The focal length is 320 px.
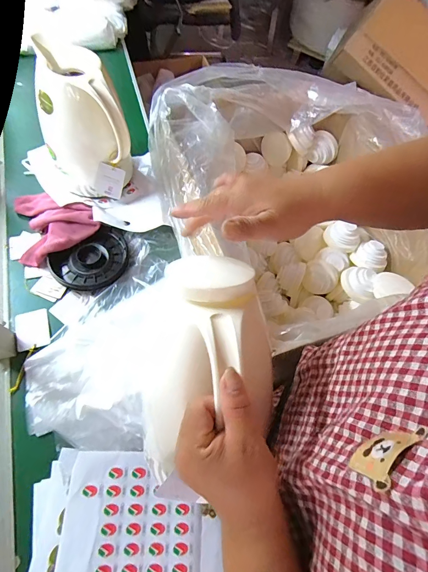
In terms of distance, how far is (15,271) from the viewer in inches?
23.41

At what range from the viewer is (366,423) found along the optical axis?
223 mm

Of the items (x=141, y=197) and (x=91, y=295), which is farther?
(x=141, y=197)

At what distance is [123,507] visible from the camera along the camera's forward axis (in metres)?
0.45

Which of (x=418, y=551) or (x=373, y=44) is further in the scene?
(x=373, y=44)

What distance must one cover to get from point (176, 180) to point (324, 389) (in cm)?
45.4

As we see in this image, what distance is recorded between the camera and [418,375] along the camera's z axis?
0.679 ft

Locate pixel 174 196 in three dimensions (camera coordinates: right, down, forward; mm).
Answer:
(-73, -165, 585)

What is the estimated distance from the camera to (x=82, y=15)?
0.93 metres

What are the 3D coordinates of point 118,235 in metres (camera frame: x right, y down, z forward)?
(-0.191, -0.102, 0.637)

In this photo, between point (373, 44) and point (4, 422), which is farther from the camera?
point (373, 44)

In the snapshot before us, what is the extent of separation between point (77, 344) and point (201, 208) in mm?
357

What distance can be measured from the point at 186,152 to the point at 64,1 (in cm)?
75.8

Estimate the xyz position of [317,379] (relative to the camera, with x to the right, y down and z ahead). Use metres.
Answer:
(0.106, 0.096, 0.326)

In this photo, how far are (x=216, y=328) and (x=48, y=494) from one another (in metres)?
0.39

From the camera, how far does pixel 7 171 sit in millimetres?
717

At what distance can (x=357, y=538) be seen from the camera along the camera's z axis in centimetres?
18.7

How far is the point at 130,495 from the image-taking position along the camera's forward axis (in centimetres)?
45.5

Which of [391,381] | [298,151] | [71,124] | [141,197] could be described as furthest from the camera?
[298,151]

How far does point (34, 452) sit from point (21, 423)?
0.156 feet

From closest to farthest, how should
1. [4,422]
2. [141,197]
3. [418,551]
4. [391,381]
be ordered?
[418,551] → [391,381] → [4,422] → [141,197]

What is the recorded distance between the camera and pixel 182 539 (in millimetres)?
436

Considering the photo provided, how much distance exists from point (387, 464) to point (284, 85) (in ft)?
2.59
